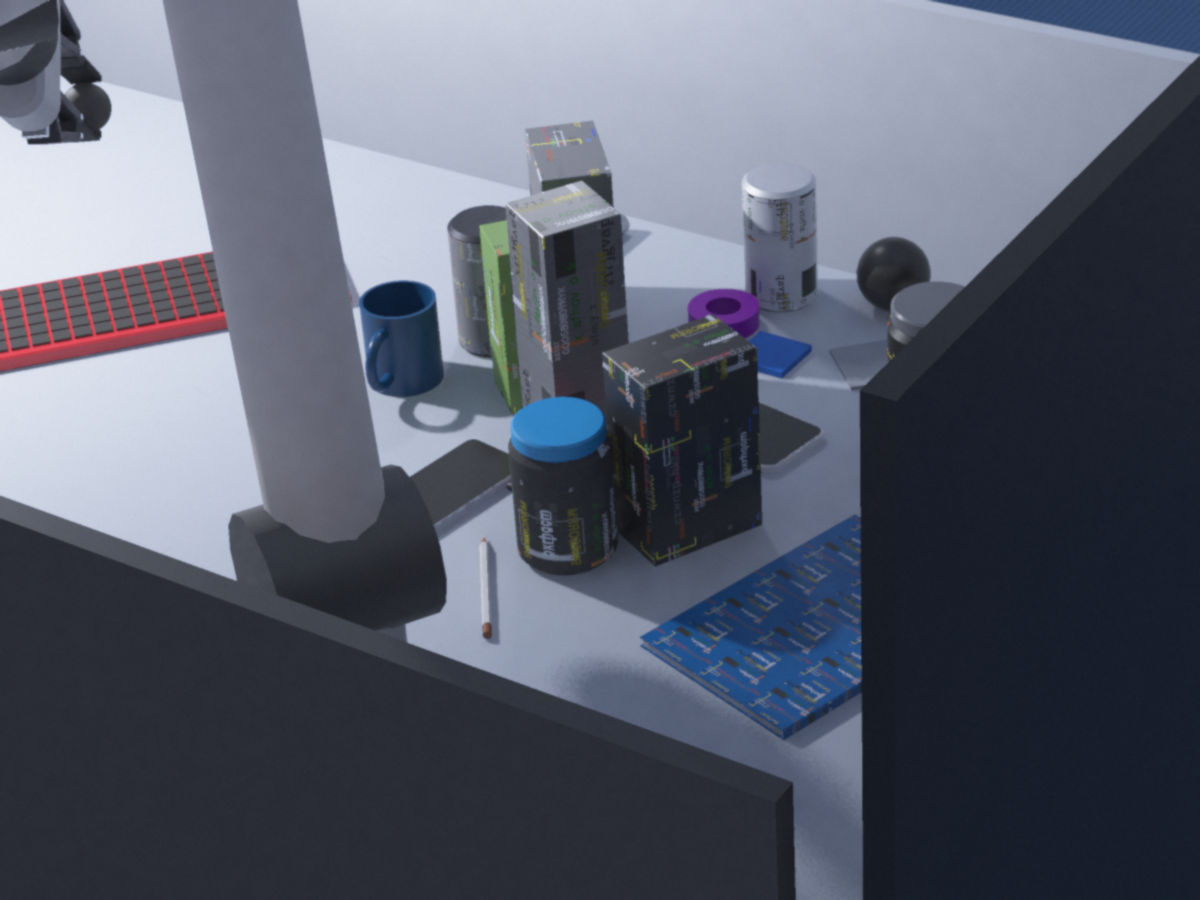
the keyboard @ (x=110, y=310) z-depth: 2.49 metres
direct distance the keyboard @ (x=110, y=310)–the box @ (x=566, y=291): 0.53 metres
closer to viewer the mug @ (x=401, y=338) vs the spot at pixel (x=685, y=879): the spot at pixel (x=685, y=879)
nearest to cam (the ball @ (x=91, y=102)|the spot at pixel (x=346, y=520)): the spot at pixel (x=346, y=520)
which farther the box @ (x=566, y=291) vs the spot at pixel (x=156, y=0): the spot at pixel (x=156, y=0)
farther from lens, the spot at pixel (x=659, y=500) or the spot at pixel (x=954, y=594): the spot at pixel (x=659, y=500)
